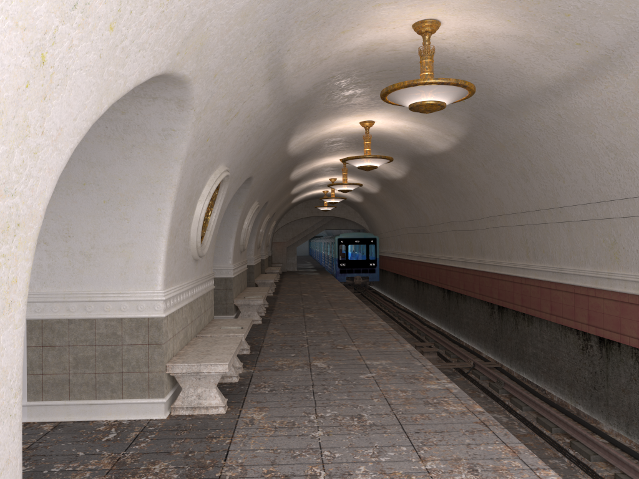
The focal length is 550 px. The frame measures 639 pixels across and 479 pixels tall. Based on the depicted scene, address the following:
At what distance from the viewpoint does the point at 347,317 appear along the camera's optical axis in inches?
480

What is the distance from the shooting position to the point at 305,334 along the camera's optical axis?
32.9 ft

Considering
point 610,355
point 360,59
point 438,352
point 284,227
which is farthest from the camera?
point 284,227

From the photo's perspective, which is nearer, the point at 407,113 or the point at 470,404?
the point at 470,404

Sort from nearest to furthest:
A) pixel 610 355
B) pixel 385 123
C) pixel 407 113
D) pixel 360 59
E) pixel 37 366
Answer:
pixel 37 366 < pixel 360 59 < pixel 610 355 < pixel 407 113 < pixel 385 123

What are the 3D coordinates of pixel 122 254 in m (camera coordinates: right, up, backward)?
(-1.89, -0.15, -5.31)

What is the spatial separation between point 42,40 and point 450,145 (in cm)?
945

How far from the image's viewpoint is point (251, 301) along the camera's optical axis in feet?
37.4

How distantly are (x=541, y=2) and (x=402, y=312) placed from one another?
1475 centimetres

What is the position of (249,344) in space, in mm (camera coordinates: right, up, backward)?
(-1156, -1731, -9109)

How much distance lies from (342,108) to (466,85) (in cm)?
398

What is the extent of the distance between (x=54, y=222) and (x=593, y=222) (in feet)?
22.5

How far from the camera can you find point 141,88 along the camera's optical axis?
4.12 metres

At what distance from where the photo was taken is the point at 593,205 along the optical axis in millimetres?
7660

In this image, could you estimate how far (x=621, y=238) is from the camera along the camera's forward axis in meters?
7.22

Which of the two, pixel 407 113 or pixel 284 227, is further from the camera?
pixel 284 227

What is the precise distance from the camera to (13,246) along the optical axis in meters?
2.42

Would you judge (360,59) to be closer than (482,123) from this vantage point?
Yes

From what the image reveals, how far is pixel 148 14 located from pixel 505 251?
9743 mm

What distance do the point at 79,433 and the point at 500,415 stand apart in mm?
6510

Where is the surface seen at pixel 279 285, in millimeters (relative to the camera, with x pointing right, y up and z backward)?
(-1568, -1787, -21557)

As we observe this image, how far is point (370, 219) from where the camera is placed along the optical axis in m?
27.9

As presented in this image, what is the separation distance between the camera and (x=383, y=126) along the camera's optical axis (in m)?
11.1
